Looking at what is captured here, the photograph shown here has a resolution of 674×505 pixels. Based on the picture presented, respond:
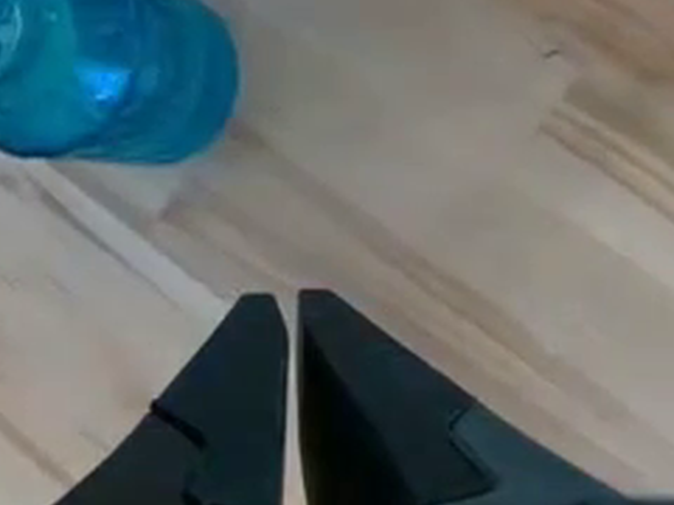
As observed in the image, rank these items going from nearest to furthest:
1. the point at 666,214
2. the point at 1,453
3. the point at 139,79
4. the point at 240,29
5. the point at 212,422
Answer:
1. the point at 212,422
2. the point at 139,79
3. the point at 666,214
4. the point at 240,29
5. the point at 1,453

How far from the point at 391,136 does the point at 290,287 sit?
60 millimetres

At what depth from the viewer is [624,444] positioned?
0.293 metres

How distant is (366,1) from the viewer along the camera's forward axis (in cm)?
29.8

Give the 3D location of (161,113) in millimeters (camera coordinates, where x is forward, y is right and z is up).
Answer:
(261, -52, 41)

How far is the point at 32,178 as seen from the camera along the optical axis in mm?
327

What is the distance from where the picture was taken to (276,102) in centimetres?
30.6

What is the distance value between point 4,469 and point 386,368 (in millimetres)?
292

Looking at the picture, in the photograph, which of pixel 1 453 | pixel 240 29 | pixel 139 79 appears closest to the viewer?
pixel 139 79

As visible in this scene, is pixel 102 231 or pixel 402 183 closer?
pixel 402 183

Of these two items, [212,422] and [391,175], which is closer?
[212,422]

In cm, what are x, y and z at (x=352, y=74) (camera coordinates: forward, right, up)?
(30.0, 0.4, 5.9)

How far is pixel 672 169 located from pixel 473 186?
0.057m

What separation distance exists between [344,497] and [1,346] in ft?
0.925

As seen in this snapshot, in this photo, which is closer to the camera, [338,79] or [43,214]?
[338,79]

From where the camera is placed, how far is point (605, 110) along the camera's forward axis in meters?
0.286

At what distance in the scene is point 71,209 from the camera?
1.062 feet

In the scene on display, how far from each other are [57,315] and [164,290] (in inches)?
1.73

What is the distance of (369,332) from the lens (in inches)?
3.73

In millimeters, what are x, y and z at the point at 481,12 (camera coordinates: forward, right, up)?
(290, 44, 76)

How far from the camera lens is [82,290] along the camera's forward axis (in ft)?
1.067

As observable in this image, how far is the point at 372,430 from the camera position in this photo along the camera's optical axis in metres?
0.073

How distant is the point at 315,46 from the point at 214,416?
0.797 feet
